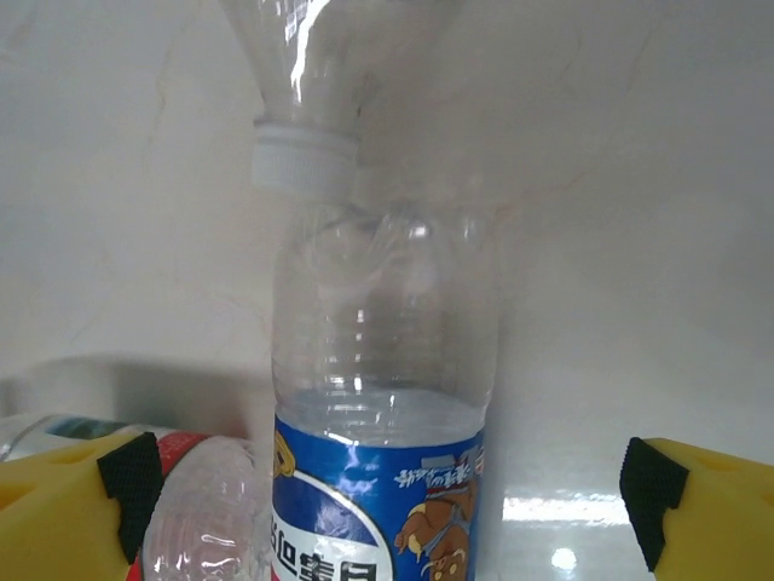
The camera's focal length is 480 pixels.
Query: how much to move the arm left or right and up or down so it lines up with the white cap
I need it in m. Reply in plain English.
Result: You point straight at the white cap after moving 0.02 m to the left and 0.04 m up.
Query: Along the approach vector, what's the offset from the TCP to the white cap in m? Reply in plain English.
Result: Along where the gripper points, the separation between its tips and the white cap is 0.07 m.
